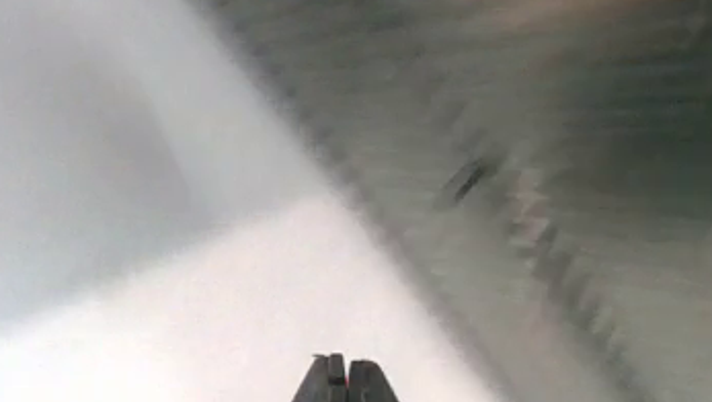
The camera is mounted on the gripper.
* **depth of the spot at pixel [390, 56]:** 6 in
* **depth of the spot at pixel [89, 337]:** 6 in
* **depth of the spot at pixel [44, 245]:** 6 in
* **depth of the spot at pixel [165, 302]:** 7 in
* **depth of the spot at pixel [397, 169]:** 6 in
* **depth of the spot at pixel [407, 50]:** 5 in
